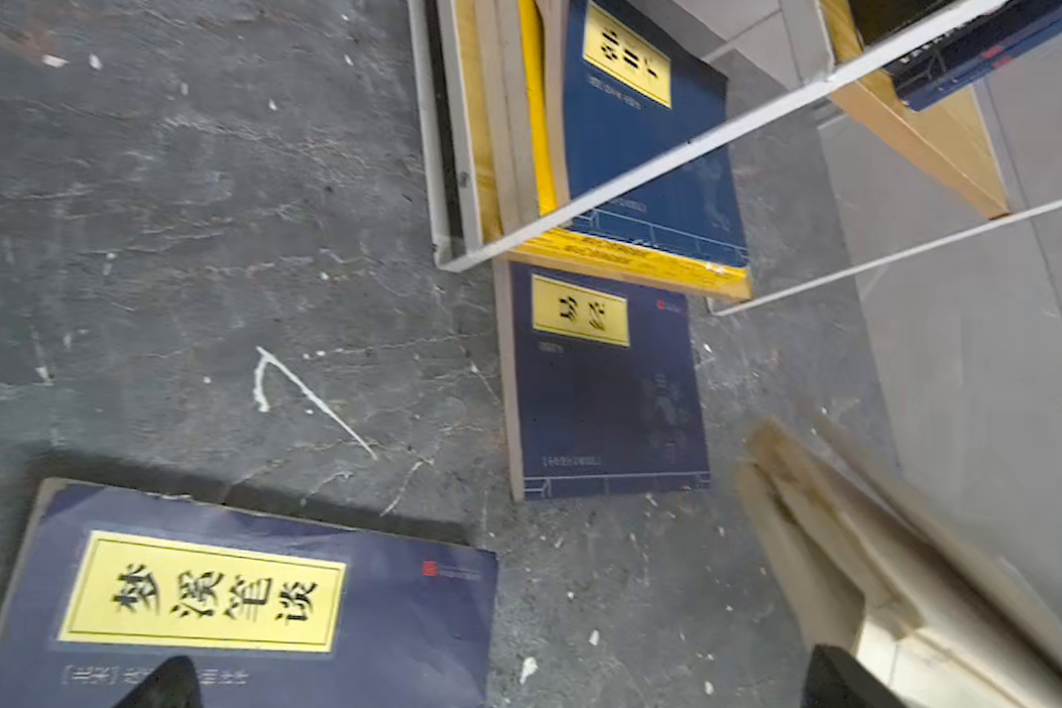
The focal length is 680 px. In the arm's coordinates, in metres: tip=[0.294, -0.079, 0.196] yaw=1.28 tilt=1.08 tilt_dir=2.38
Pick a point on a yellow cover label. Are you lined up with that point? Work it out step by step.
Yellow cover label: at (161, 591)
Where the gripper would land if lowered straight down: (130, 675)
Offset right in the picture ~ 0.001 m
Offset up in the picture ~ 0.023 m
Picture right, in the arm's axes = (cos(yaw), sin(yaw)) = (cos(1.28), sin(1.28)) = (0.287, 0.958)
Picture up, in the arm's axes = (-sin(yaw), cos(yaw)) = (-0.958, 0.287)
Move = offset right * picture right + offset up * picture up = 0.001 * (0.287, 0.958) + 0.023 * (-0.958, 0.287) = (-0.022, 0.008) m
Goal = tip + move = (0.294, -0.079) + (-0.022, 0.008) = (0.272, -0.071) m
Length of the move = sqrt((-0.022)**2 + 0.008**2) = 0.023 m
Lined up (within 0.02 m)? 0.023 >= 0.02, so no
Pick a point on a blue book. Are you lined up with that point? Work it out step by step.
Blue book: at (330, 625)
Where the gripper would land if lowered straight down: (130, 675)
Offset right in the picture ~ 0.066 m
Offset up in the picture ~ 0.014 m
Picture right, in the arm's axes = (cos(yaw), sin(yaw)) = (cos(1.28), sin(1.28)) = (0.287, 0.958)
Picture up, in the arm's axes = (-sin(yaw), cos(yaw)) = (-0.958, 0.287)
Move = offset right * picture right + offset up * picture up = 0.066 * (0.287, 0.958) + 0.014 * (-0.958, 0.287) = (0.006, 0.067) m
Goal = tip + move = (0.294, -0.079) + (0.006, 0.067) = (0.300, -0.012) m
Length of the move = sqrt(0.006**2 + 0.067**2) = 0.067 m
Lined up (within 0.02 m)? 0.067 >= 0.02, so no
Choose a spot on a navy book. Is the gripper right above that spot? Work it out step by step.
Navy book: at (632, 96)
Where the gripper would land if lowered straight down: (130, 675)
Offset right in the picture ~ 0.178 m
Offset up in the picture ~ 0.266 m
Picture right, in the arm's axes = (cos(yaw), sin(yaw)) = (cos(1.28), sin(1.28)) = (0.287, 0.958)
Picture up, in the arm's axes = (-sin(yaw), cos(yaw)) = (-0.958, 0.287)
Move = offset right * picture right + offset up * picture up = 0.178 * (0.287, 0.958) + 0.266 * (-0.958, 0.287) = (-0.204, 0.247) m
Goal = tip + move = (0.294, -0.079) + (-0.204, 0.247) = (0.090, 0.168) m
Length of the move = sqrt((-0.204)**2 + 0.247**2) = 0.320 m
Lined up (within 0.02 m)? 0.320 >= 0.02, so no
